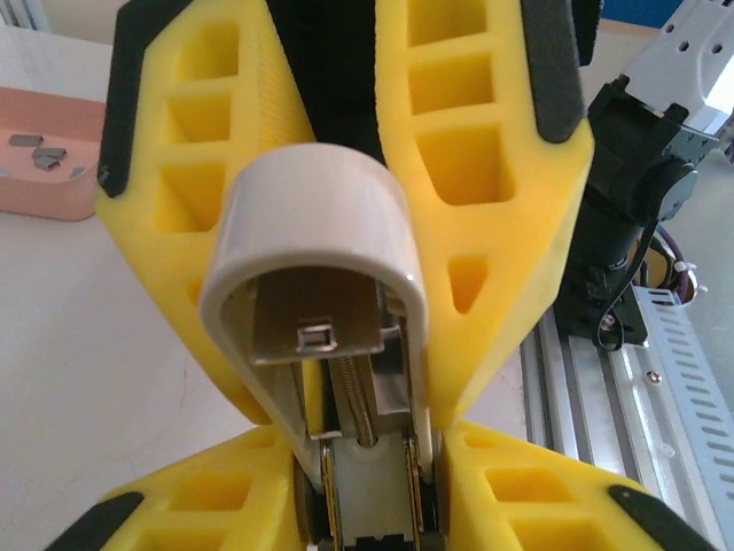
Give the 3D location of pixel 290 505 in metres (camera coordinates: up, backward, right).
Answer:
(-0.035, -0.068, -0.012)

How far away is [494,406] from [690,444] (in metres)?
0.131

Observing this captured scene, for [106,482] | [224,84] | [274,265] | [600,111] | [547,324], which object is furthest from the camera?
[547,324]

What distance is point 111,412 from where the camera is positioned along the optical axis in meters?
0.268

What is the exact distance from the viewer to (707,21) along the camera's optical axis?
0.887 ft

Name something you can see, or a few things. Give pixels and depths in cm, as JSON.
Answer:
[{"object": "stapler", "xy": [312, 219], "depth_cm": 4.1}]

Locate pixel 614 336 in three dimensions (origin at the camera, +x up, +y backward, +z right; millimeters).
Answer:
(-48, -346, 190)

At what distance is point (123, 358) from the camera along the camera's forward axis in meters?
0.294

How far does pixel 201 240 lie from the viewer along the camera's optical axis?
6.0 centimetres

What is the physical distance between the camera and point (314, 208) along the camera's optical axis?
0.135 ft

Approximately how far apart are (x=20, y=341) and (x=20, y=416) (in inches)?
2.25

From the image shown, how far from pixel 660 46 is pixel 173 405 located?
1.267 ft

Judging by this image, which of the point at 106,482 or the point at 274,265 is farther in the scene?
the point at 106,482

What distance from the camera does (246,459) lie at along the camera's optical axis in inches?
2.89

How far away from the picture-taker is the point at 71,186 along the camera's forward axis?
353mm

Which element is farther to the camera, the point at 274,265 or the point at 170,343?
the point at 170,343

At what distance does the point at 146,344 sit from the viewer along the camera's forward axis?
302 millimetres
